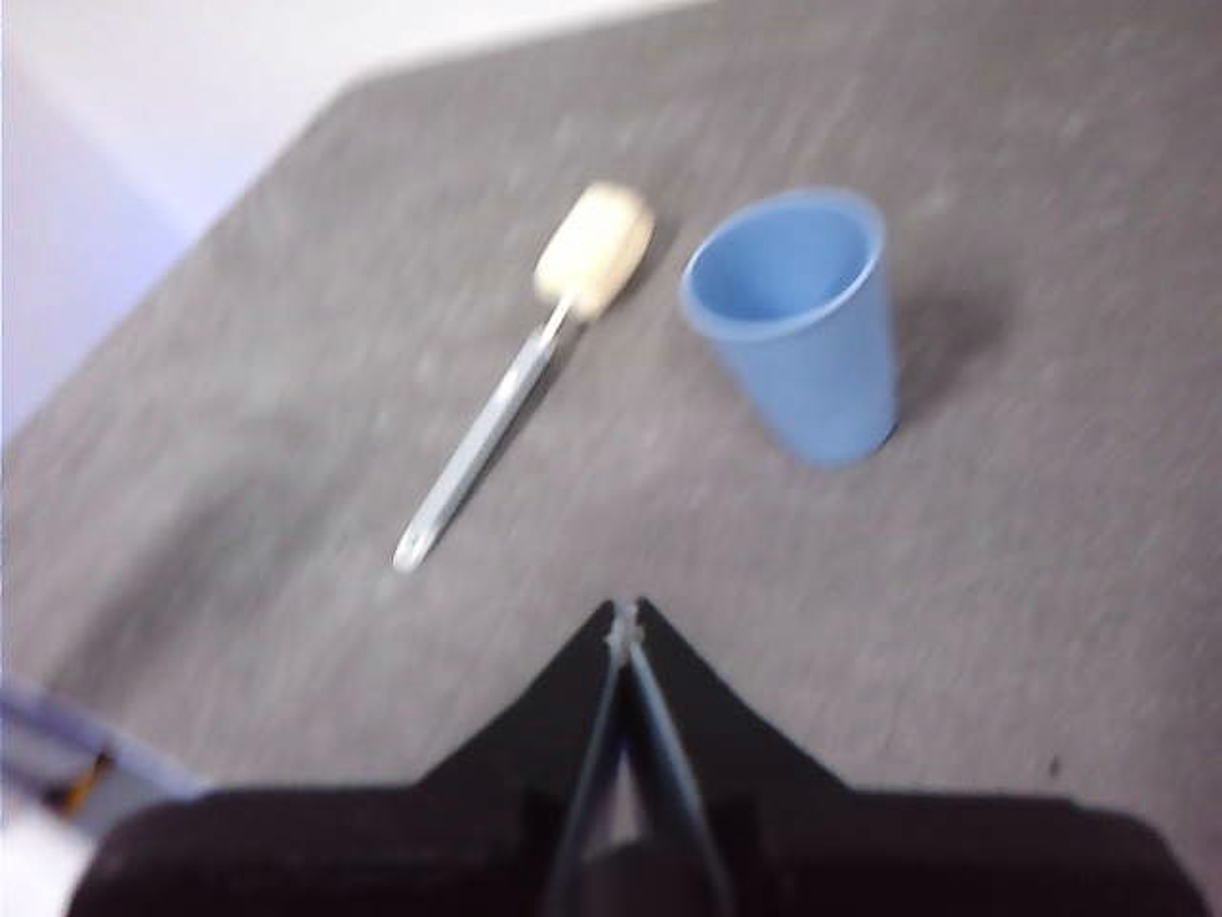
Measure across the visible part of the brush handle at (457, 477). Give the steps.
True size ≈ 17.5 cm
Edge pixels: (401, 567), (551, 328)
Size in the image = √((551 - 401)² + (567 - 328)²) = 282 px
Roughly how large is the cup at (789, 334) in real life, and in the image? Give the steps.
True size ≈ 11.9 cm
Edge pixels: (777, 197), (800, 458)
Size in the image = √((800 - 777)² + (458 - 197)²) = 262 px
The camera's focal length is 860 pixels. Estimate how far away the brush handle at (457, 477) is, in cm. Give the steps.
Distance from the camera = focal length · true size / size in the image = 860 · 17.5 / 282 = 53.4 cm
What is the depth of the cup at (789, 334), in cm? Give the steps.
Distance from the camera = focal length · true size / size in the image = 860 · 11.9 / 262 = 39.1 cm
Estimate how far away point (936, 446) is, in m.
0.395
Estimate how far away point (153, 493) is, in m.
0.639
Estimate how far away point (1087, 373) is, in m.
0.385
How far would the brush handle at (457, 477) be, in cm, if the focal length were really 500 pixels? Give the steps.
Distance from the camera = focal length · true size / size in the image = 500 · 17.5 / 282 = 31.0 cm
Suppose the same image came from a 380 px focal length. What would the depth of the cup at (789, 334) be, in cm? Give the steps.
Distance from the camera = focal length · true size / size in the image = 380 · 11.9 / 262 = 17.3 cm
